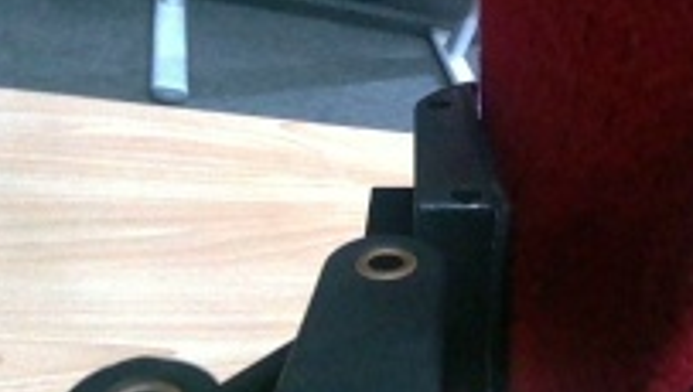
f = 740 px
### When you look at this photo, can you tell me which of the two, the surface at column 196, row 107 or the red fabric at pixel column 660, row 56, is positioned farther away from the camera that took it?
the surface at column 196, row 107

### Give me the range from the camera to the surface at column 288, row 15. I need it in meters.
1.847 meters

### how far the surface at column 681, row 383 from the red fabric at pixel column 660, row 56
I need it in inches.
1.1 inches

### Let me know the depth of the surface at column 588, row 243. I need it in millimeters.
69 millimeters

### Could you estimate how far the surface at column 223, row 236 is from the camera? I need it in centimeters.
42.8 centimeters

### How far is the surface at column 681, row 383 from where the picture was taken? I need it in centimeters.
6.3 centimeters

